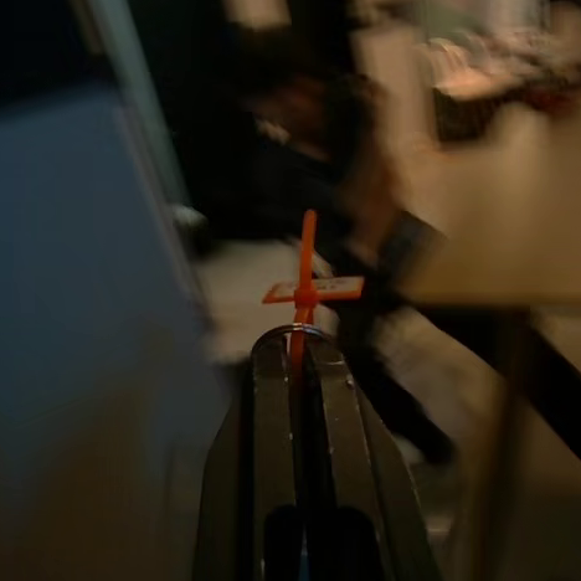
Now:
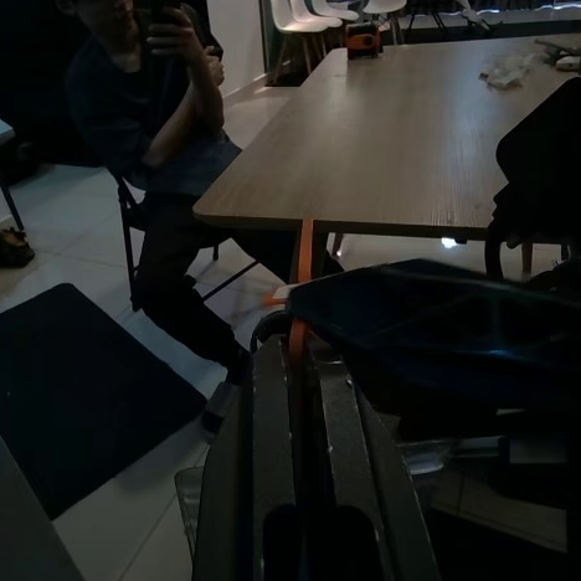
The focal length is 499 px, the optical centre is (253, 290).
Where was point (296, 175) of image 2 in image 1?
[504, 251]
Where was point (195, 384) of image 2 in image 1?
hidden
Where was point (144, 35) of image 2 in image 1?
[327, 125]
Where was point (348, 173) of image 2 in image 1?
[565, 245]
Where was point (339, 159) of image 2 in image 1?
[551, 231]
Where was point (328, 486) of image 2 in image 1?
on the gripper
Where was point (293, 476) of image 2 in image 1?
on the gripper
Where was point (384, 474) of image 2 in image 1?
on the gripper
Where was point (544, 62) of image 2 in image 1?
out of view
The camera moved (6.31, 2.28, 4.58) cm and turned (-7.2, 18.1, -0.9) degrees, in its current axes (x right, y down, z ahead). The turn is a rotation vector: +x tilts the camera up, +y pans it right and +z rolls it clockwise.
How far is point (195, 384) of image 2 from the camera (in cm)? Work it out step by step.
Match in image 1: hidden, so can't triangulate
Estimated depth ≈ 130.9 cm
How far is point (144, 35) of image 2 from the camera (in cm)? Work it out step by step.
Match in image 1: (327, 125)
Lens distortion: small
Without the rotation = (327, 125) rotated by (7.2, -18.1, 0.9) degrees = (171, 51)
Parallax in x = 171 - 144 = 27 px
Pixels from centre = 171 - 253 = -82 px
Depth = (focal length × move right - pixels from centre × move ahead) / parallax = (499 × 6.31 - (-82) × 4.58) / 27 = (3148.69 - (-375.56)) / 27 = 3524.25 / 27 = 130.5 cm
